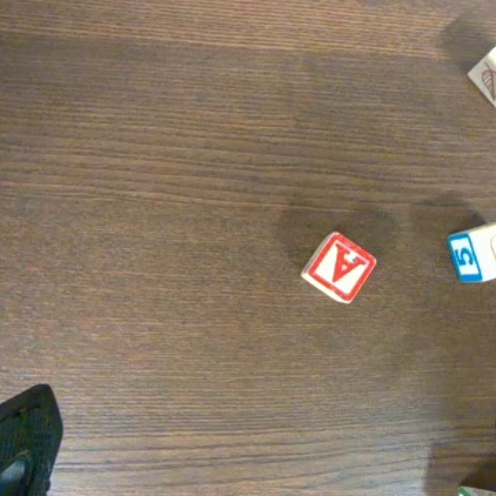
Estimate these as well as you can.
### Teleop here, how wide is the red-faced cube so I can set the jaws in centimetres? A rough figure will do.
roughly 3 cm

